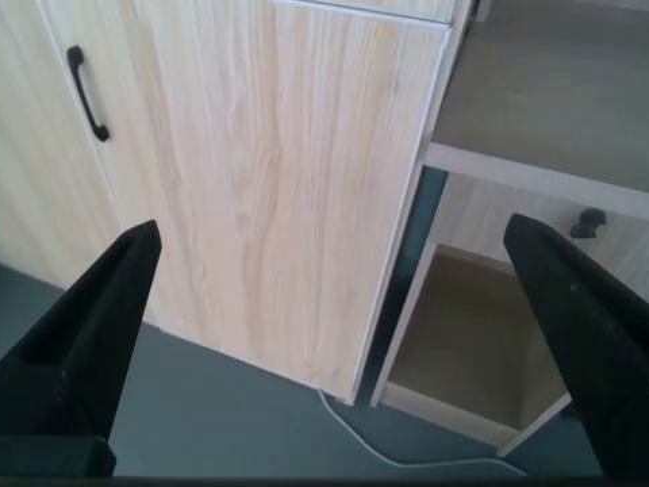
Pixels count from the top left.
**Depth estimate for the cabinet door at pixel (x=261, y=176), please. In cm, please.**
54.7 cm.

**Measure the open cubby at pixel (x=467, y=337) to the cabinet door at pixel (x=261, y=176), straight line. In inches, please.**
24.8 in.

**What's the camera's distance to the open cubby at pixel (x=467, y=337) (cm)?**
96.3 cm.

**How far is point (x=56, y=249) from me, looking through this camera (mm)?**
861 mm.

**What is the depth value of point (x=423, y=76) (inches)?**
16.1 in.

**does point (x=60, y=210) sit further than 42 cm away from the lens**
Yes.

